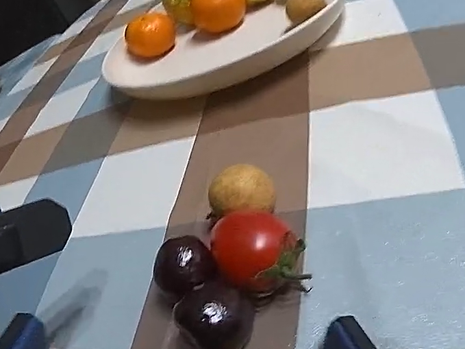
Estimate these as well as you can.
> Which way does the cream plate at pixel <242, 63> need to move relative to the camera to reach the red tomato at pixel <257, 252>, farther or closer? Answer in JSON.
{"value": "closer"}
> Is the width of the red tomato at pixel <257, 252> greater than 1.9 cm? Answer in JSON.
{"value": true}
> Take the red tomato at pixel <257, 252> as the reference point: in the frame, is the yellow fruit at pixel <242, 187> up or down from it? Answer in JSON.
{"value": "up"}
